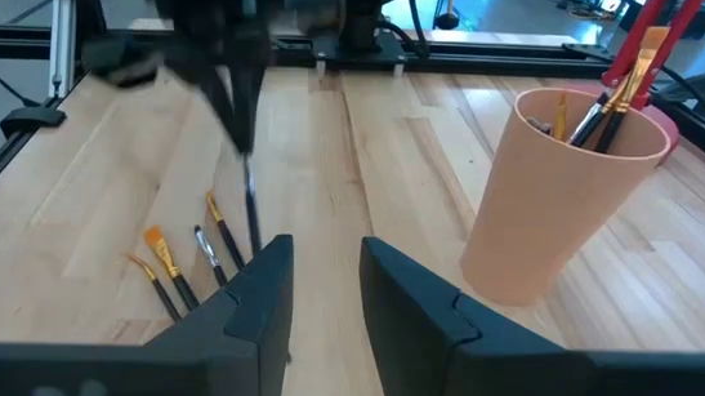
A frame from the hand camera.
> Left or right of the gripper: the brush at column 152, row 235?
left
> Teleop check — nudging the hand 8 centimetres forward, would it still be short of the brush at column 152, row 235? Answer yes or no.
yes
